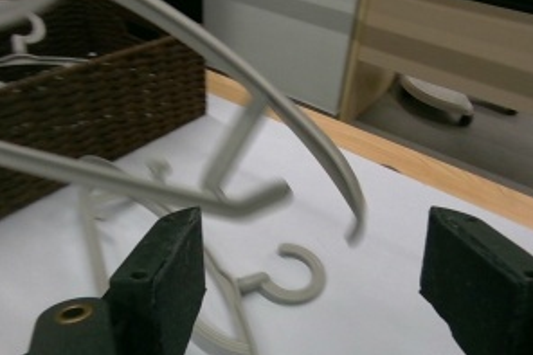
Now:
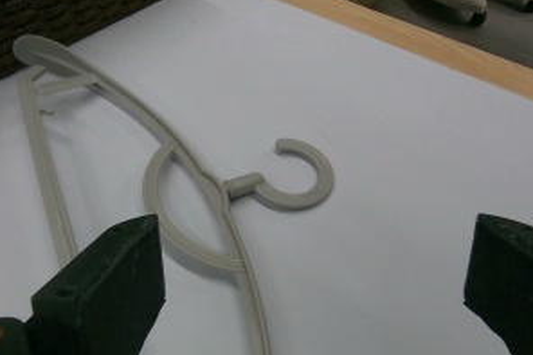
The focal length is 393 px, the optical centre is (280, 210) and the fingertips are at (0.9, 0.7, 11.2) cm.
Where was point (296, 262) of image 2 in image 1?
[292, 348]
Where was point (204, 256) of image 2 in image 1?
[219, 341]
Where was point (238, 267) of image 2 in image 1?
[246, 351]
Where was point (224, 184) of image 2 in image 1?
[236, 281]
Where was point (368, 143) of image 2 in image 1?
[354, 247]
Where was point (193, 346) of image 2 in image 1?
out of view
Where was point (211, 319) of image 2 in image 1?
out of view
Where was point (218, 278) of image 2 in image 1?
out of view
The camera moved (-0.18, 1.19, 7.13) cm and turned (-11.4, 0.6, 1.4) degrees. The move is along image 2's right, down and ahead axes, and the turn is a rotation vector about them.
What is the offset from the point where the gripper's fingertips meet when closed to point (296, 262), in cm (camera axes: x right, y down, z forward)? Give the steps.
Same point in image 1: (292, 348)
Lens distortion: small
Without the rotation = (292, 348) rotated by (11.4, -0.6, -1.4) degrees = (290, 265)
Disparity in x = 290 - 296 = -6 px, too small to triangulate
Depth ≈ 24.5 cm
Right of the camera = (x - centre x) * depth / focal length = (296 - 280) * 24.5 / 393 = 1.0 cm
Down from the camera = (y - centre y) * depth / focal length = (262 - 210) * 24.5 / 393 = 3.2 cm
Offset = (right, down, depth) - fingertips = (1.0, 3.2, 24.5) - (0.9, 0.7, 11.2) = (0.1, 2.5, 13.3) cm
Between the fingers? no
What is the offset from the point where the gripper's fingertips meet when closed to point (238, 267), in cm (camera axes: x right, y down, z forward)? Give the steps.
Same point in image 1: (246, 351)
Lens distortion: small
Without the rotation = (246, 351) rotated by (11.4, -0.6, -1.4) degrees = (246, 268)
Disparity in x = 246 - 238 = 8 px, too small to triangulate
Depth ≈ 23.4 cm
Right of the camera = (x - centre x) * depth / focal length = (238 - 280) * 23.4 / 393 = -2.5 cm
Down from the camera = (y - centre y) * depth / focal length = (267 - 210) * 23.4 / 393 = 3.4 cm
Offset = (right, down, depth) - fingertips = (-2.5, 3.4, 23.4) - (0.9, 0.7, 11.2) = (-3.4, 2.7, 12.2) cm
Between the fingers? no
